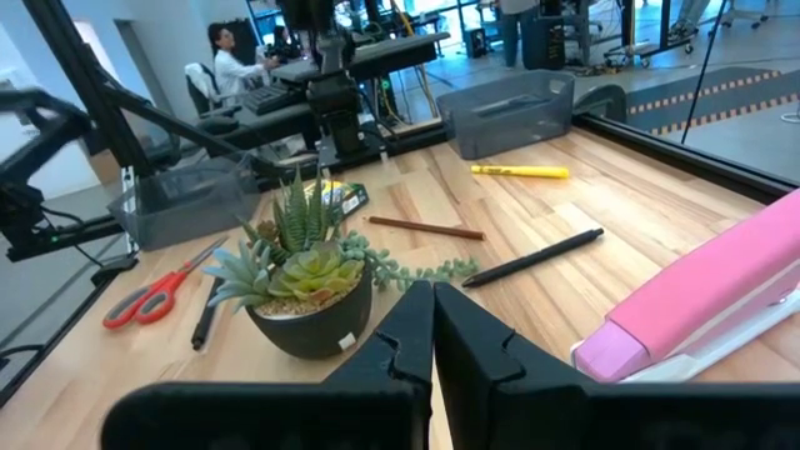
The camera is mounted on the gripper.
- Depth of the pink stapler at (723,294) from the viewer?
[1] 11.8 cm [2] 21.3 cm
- [2] 21.3 cm
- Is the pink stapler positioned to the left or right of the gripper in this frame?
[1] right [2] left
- [1] right
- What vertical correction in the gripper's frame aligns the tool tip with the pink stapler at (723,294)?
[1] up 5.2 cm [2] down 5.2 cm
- [2] down 5.2 cm
